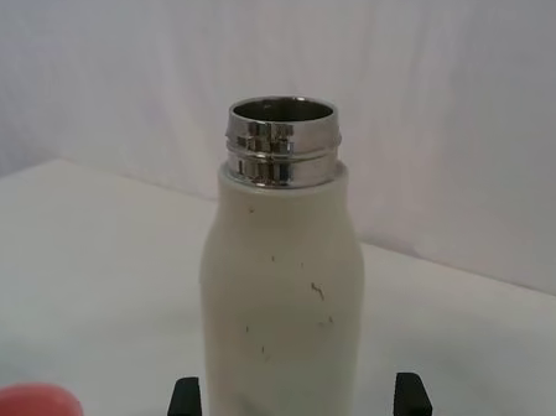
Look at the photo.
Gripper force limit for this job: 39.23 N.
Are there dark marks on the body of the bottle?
Yes, there are several small dark marks on its body.
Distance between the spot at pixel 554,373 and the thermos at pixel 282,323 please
roughly 28.3 cm
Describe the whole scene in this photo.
An off-white bottle with a shiny metal neck and no cap stands on a white surface, with a pale backdrop behind it. Two black gripper tips show at the bottom edge, one on each side of the bottle. Part of a rounded pinkish-red object is visible in the bottom left corner.
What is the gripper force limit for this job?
The gripper force limit is 39.23 N.
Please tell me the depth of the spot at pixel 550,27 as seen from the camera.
roughly 37.1 cm
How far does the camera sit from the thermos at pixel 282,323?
roughly 19.0 cm
